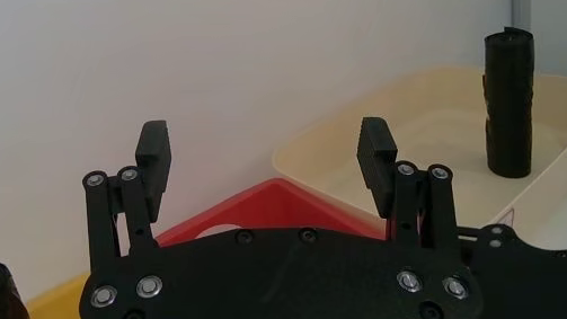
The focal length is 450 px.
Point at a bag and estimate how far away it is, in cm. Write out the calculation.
Pixel: (508, 100)
Endpoints: (508, 27), (508, 177)
Size in pixels = 177 - 27 = 150 px
Actual size ~ 16.9 cm
Depth = focal length * actual size / size in pixels = 450 * 16.9 / 150 = 50.7 cm
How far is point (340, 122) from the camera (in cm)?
58.1
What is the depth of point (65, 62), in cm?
38.0
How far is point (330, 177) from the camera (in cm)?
57.8
